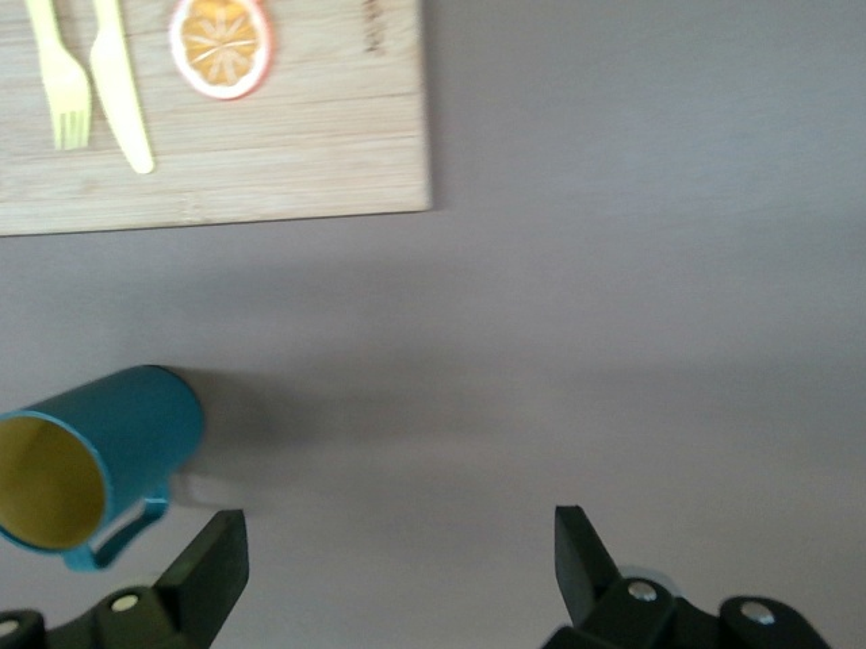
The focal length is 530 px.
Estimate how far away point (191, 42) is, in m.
0.289
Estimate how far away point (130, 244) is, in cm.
33.5
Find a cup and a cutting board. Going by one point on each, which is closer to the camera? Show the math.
Cup: at (95, 452), depth ≈ 26.1 cm
Cutting board: at (329, 141), depth ≈ 29.7 cm
Comparison: 26.1 < 29.7
Closer to the camera: cup
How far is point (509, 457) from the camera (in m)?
0.340
